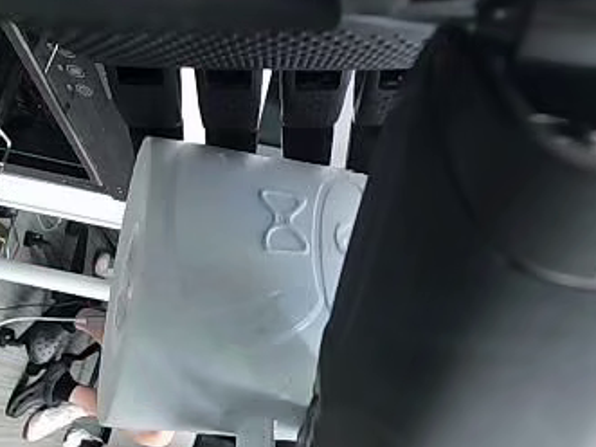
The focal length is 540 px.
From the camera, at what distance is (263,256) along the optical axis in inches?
4.47

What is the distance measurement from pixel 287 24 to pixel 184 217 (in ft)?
0.204

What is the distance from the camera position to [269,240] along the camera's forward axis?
11.5 cm

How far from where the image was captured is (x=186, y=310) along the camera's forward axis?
4.16 inches

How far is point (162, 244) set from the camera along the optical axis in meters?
0.109

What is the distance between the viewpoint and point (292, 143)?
0.445ft

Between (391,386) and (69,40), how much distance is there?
61 millimetres

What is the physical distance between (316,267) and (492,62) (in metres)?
0.074

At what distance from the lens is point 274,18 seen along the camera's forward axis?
57 millimetres

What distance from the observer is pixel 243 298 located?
0.109 m

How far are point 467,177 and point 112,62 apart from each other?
0.225 ft

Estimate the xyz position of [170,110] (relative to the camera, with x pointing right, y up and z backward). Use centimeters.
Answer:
(-2.9, 2.6, -12.2)

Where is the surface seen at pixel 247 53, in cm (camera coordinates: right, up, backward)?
(-0.8, 2.6, -8.2)

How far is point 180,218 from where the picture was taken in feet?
0.368

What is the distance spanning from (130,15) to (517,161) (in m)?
0.041

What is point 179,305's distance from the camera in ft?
0.347

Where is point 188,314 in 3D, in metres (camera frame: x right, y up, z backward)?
(-0.022, -0.018, -0.106)
